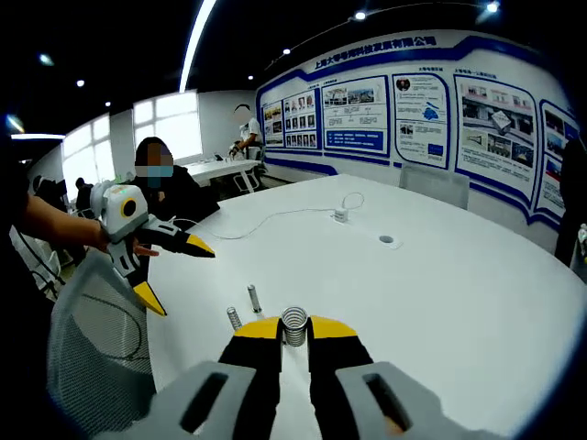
1. So how far away from us is the point at 446,242 in this picture, in inches?
Its depth is about 17.7 inches.
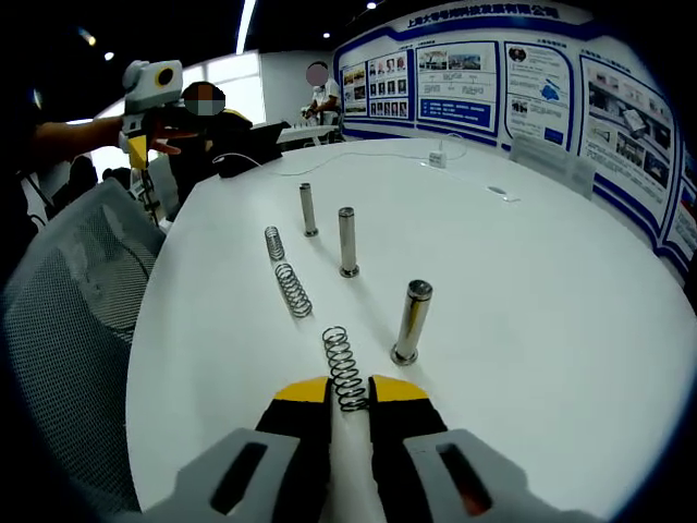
2. So how far away from us is the point at 440,400 in this picture, in inches?
Its depth is about 4.3 inches.
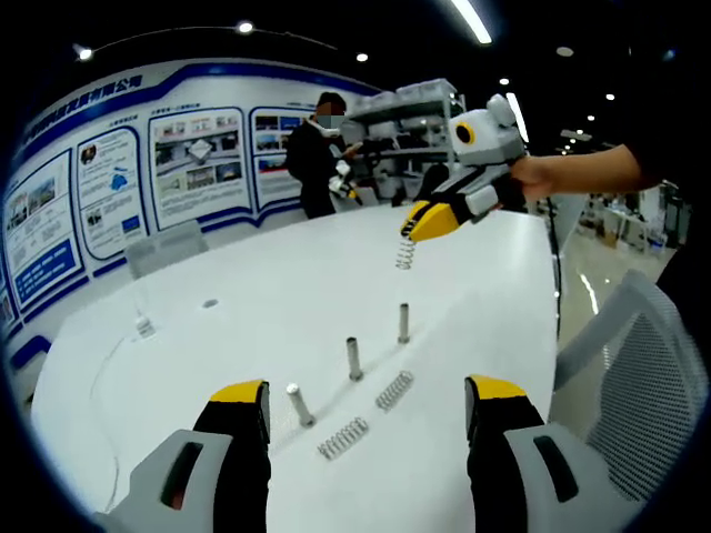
3. So how far away from us is the point at 539,334 in this picture, in inches?
Its depth is about 11.0 inches.
